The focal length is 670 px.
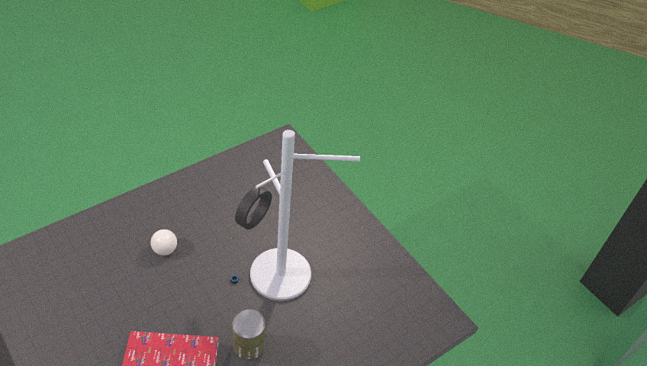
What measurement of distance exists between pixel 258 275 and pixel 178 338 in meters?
0.260

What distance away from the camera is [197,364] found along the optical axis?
60.40 inches

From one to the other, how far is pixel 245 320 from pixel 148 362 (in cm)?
23.9

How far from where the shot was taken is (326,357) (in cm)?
160.4

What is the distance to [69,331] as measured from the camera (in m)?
1.596

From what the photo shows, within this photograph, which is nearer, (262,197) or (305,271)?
(262,197)

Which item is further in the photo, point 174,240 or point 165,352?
point 174,240

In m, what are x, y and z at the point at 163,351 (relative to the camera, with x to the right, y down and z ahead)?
(-0.367, 0.388, 1.547)

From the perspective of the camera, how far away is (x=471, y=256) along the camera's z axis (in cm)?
285.7

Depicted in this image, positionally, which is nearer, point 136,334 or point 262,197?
point 262,197

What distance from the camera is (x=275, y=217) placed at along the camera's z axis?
187.3 cm

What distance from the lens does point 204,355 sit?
61.00 inches

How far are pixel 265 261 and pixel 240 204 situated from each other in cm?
39.5

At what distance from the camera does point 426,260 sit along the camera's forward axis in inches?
111.22

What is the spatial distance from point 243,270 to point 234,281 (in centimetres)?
4.7

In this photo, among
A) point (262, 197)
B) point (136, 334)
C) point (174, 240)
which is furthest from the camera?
point (174, 240)

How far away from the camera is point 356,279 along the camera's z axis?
5.767 feet

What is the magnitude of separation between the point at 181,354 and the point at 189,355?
0.057 ft

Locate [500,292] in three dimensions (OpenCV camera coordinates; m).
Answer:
(0.719, 0.446, 2.747)

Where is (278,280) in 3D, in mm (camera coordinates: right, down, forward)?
(-116, 248, 1720)

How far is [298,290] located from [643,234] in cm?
142.5

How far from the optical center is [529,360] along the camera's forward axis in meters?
2.553

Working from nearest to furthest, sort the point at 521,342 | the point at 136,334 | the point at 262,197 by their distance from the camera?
the point at 262,197 < the point at 136,334 < the point at 521,342
